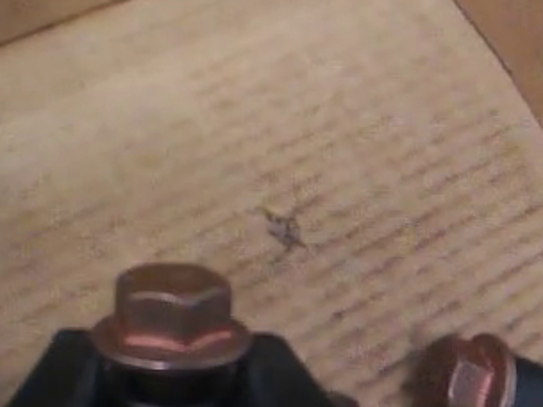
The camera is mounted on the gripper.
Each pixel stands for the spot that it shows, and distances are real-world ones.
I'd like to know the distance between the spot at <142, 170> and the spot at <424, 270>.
5.7 centimeters
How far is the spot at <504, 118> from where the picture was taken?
Roughly 19.2 centimeters.
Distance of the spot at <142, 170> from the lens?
About 16.4 centimeters from the camera.
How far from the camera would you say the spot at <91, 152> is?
It's about 16.2 centimeters away.
